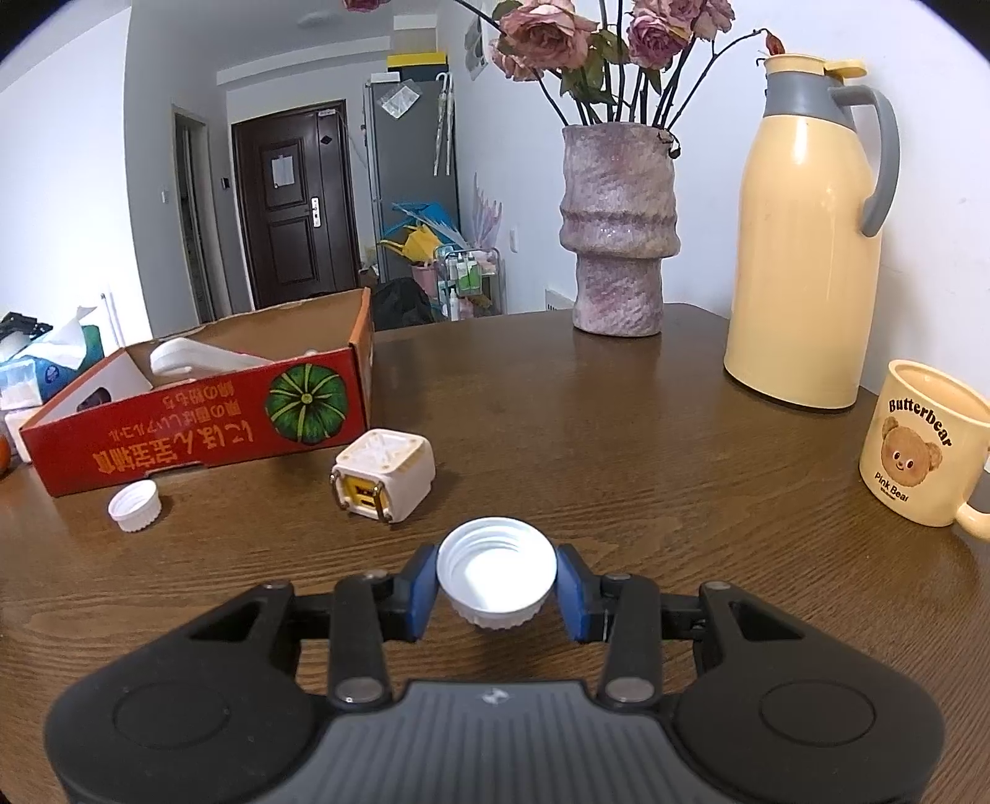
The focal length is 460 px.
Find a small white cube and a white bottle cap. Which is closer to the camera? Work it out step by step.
Small white cube: pixel (384, 477), depth ~ 22.3 cm
White bottle cap: pixel (497, 573), depth ~ 12.5 cm
Depths: 12.5 < 22.3
Closer: white bottle cap
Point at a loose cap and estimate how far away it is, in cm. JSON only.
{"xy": [135, 506], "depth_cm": 23.2}
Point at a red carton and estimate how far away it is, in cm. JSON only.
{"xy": [205, 427], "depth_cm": 27.9}
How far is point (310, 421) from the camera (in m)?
0.299
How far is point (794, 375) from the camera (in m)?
0.324
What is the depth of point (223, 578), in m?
0.203
